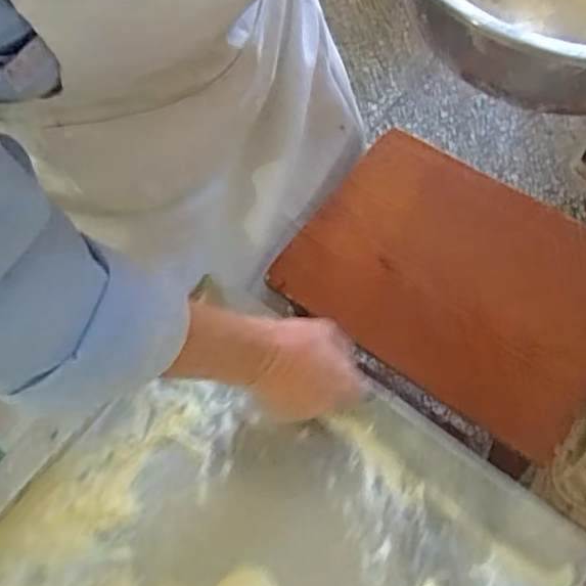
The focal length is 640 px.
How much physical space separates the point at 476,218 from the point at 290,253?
218 mm

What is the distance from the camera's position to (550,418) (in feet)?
1.96

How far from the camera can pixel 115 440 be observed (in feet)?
2.04

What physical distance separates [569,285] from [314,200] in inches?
12.35

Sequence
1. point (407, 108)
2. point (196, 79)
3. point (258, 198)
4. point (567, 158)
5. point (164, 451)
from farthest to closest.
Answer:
point (407, 108), point (567, 158), point (258, 198), point (164, 451), point (196, 79)

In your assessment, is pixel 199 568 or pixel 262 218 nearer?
pixel 199 568

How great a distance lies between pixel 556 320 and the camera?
646 millimetres

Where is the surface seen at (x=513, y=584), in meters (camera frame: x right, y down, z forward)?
(0.175, 0.230, 0.496)

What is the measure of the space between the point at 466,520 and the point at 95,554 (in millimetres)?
314

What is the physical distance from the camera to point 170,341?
417 millimetres

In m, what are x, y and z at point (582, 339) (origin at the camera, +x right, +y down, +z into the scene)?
(0.302, 0.049, 0.631)

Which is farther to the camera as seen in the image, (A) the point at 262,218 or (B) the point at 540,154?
(B) the point at 540,154

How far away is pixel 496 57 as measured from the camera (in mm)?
296

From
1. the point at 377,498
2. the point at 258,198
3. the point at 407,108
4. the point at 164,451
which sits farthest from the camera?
the point at 407,108

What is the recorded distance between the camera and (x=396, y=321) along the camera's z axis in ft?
2.19

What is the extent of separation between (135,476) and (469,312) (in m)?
0.36

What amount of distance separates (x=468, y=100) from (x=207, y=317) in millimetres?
1073

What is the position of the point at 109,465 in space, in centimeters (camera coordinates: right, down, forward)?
(-15.8, 15.2, 61.1)

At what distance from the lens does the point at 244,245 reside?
2.229 ft

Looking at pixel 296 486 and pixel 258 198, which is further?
pixel 258 198

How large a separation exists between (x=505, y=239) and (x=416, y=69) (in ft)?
2.80

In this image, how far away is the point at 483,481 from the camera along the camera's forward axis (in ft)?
1.65

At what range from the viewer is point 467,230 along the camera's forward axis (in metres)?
0.70
